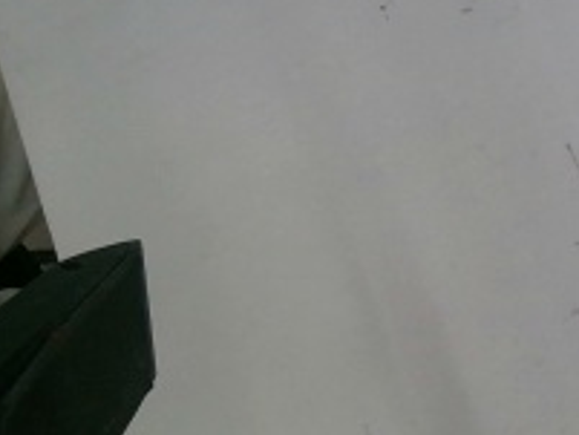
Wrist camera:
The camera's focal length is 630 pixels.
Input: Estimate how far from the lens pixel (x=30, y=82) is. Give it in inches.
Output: Depth: 12.9 in.
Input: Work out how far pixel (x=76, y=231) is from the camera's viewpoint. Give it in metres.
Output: It's 0.305 m away.
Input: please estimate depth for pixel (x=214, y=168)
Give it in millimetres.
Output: 302 mm.
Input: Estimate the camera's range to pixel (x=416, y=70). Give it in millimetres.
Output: Around 299 mm.
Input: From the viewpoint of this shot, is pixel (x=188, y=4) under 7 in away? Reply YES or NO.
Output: NO
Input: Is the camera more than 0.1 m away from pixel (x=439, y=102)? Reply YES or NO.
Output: YES
